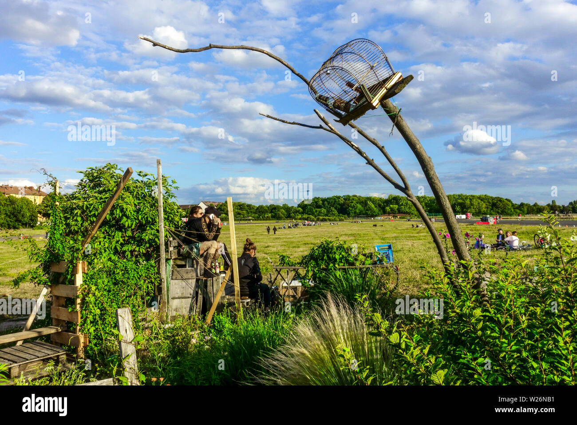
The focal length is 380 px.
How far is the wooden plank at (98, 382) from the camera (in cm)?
350.4
